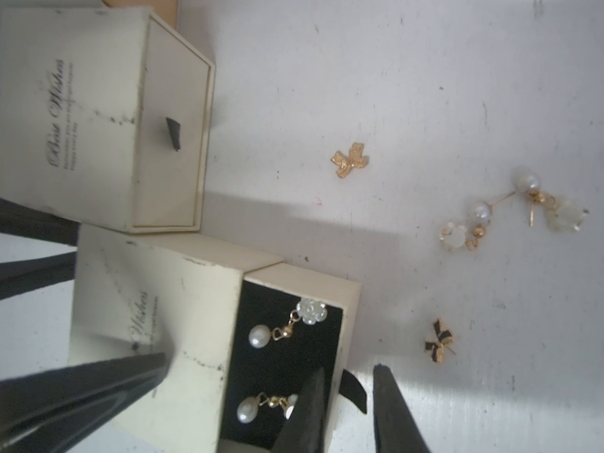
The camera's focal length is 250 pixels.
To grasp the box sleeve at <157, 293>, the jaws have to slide left.
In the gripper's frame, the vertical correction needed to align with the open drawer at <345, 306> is 3 cm up.
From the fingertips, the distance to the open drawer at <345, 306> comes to 3 cm.
